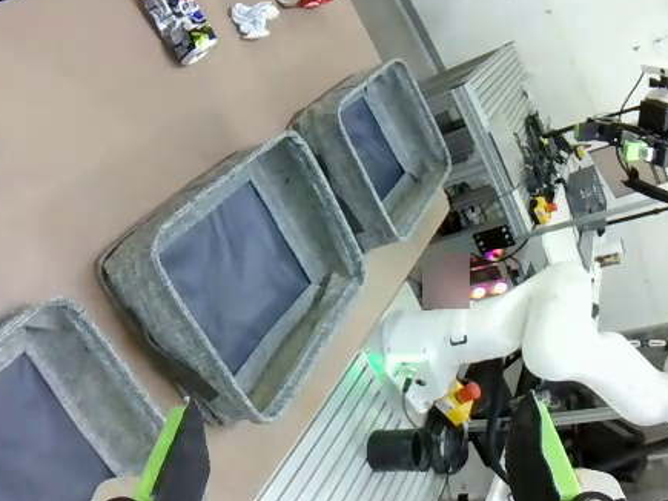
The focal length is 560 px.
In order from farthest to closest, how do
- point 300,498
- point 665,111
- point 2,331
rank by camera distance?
point 300,498, point 665,111, point 2,331

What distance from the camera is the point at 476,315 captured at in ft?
3.189

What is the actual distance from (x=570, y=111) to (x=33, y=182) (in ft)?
11.611

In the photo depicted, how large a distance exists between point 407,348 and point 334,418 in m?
0.204

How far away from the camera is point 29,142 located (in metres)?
0.464

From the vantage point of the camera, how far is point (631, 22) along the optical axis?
2.885 m

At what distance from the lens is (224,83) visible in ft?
2.261

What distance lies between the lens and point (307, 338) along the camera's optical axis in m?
0.642

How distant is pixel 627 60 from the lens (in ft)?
9.869

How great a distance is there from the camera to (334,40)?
3.034 feet

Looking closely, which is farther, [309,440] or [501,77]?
[501,77]

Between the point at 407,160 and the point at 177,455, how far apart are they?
3.020 feet

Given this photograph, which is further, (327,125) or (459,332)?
(459,332)

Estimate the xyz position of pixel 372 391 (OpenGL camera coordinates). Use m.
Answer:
(0.073, -0.265, -1.028)

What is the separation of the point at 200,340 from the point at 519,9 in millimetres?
3472

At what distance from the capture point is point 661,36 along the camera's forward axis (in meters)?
2.820

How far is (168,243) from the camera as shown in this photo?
56.0 cm

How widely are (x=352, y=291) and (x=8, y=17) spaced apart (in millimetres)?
509

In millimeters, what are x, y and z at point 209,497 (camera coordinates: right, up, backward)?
(-130, -257, -532)

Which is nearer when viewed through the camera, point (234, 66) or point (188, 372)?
point (188, 372)

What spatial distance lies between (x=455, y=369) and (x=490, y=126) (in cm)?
119.5

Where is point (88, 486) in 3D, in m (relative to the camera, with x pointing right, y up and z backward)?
(-0.218, -0.207, -0.429)

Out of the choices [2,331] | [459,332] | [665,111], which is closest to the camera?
[2,331]
